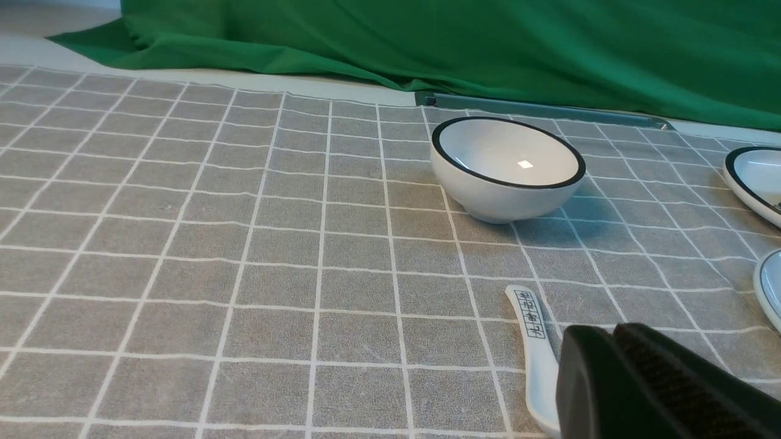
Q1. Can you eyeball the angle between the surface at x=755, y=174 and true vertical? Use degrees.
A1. 69

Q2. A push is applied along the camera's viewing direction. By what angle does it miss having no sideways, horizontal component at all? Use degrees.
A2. 56

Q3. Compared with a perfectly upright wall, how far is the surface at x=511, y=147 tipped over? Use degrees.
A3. 35

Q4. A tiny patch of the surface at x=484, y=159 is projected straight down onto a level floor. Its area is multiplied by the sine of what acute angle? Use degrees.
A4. 45

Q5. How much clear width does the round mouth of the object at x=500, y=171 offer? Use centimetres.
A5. 10.2

